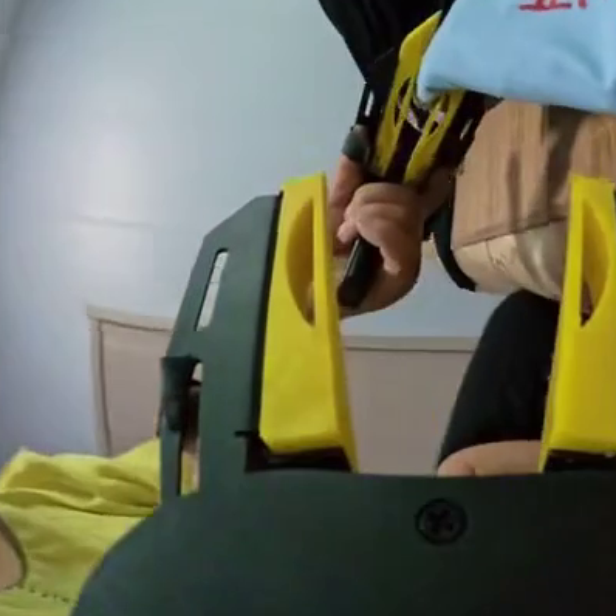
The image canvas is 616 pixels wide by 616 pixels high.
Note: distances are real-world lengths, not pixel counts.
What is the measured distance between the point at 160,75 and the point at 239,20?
702mm

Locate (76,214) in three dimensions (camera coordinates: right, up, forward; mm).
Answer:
(-1821, 596, 3165)

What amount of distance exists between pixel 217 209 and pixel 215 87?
2.745 ft

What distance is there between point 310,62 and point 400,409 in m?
2.239

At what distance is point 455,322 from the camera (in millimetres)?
2433

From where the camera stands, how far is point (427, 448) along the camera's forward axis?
2530 mm

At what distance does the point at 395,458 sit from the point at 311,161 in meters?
1.882

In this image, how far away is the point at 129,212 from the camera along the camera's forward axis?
9.928 feet

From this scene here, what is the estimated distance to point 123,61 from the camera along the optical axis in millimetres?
2906

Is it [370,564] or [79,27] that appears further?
[79,27]

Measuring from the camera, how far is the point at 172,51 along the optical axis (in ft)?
9.131

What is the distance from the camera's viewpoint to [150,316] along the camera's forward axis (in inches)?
120.21

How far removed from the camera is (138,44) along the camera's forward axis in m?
2.853

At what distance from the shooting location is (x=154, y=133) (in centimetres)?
289.8

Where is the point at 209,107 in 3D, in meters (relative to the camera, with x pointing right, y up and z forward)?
(-0.733, 1.292, 2.746)

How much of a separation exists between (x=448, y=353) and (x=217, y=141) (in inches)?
78.43

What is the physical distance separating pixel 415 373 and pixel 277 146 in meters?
1.632

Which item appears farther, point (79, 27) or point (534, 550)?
point (79, 27)

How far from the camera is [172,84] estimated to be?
9.229ft

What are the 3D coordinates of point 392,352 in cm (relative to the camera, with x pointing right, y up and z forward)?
(48.5, -26.7, 255.4)
